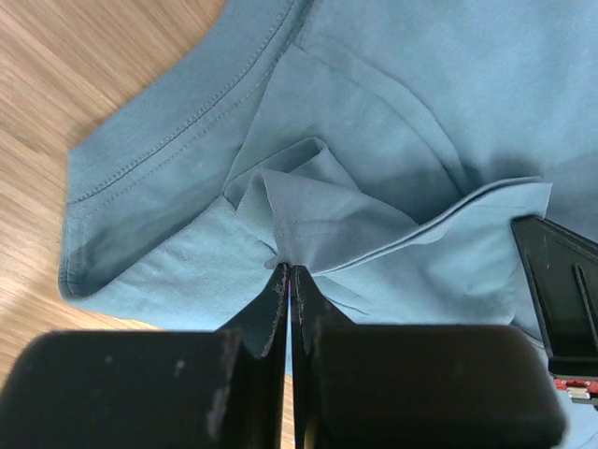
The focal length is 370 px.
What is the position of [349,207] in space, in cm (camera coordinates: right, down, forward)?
(2.5, -1.0, 18.4)

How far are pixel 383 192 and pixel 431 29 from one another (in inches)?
3.08

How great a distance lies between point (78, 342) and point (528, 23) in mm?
201

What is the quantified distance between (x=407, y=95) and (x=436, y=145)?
0.032m

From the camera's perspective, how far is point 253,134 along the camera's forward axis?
0.543 ft

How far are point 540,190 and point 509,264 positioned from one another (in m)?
0.056

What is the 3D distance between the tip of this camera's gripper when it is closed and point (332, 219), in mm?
43

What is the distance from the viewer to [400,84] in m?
0.161

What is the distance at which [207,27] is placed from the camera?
0.142 m

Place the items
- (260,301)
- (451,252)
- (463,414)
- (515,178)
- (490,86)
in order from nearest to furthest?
(463,414), (260,301), (490,86), (515,178), (451,252)

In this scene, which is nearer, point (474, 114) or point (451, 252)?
point (474, 114)

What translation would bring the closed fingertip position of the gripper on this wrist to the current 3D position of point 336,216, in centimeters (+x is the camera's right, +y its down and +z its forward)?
(2.2, -2.3, 3.3)

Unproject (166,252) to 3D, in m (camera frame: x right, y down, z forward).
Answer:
(-0.064, 0.012, 0.176)

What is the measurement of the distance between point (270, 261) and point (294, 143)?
0.063 m

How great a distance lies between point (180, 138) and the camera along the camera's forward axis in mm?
162

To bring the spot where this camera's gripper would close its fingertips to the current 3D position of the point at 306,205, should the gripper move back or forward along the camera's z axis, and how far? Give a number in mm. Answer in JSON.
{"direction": "forward", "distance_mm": 25}

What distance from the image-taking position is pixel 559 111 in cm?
18.6

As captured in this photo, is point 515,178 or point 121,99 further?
point 515,178

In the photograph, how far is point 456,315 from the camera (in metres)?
0.237

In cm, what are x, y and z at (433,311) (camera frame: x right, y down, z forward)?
(8.3, 5.3, 22.9)

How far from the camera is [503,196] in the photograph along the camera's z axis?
19.7 centimetres

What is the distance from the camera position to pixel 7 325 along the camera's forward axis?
0.205m

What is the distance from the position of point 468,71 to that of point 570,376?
0.167 metres

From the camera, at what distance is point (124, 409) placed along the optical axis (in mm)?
29

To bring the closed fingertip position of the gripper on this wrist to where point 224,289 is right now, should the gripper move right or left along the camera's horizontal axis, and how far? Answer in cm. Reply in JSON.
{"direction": "left", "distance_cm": 3.6}

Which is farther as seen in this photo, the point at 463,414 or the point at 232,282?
the point at 232,282

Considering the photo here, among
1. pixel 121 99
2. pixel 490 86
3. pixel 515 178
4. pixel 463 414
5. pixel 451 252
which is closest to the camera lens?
pixel 463 414
